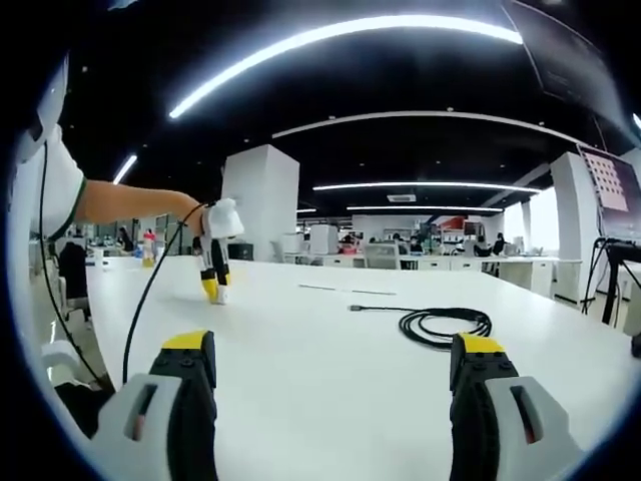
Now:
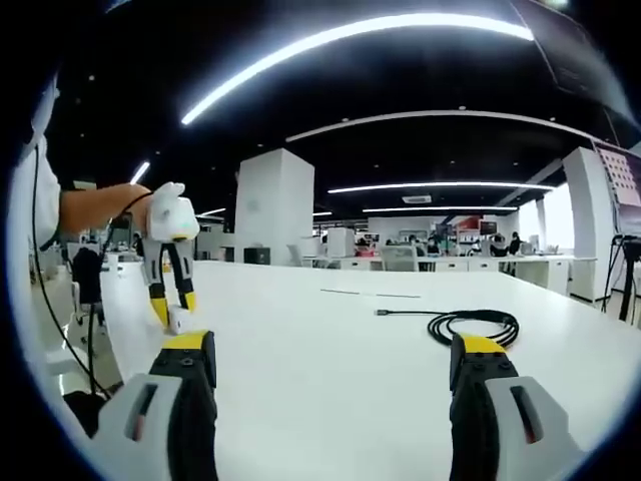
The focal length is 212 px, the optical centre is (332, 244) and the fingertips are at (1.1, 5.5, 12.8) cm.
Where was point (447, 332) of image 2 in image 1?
[419, 329]
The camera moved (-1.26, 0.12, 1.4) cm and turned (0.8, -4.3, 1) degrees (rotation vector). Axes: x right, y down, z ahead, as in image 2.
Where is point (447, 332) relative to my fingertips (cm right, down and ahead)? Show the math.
Same point in image 1: (419, 329)
Lens distortion: too large to triangulate
Depth by eye ≈ 27.1 cm
Right of the camera ≈ 17.8 cm
Down from the camera ≈ 13.6 cm
Offset = (right, down, depth) - fingertips = (17.8, 13.6, 27.1) - (1.1, 5.5, 12.8) = (16.7, 8.1, 14.3) cm
Between the fingers? no
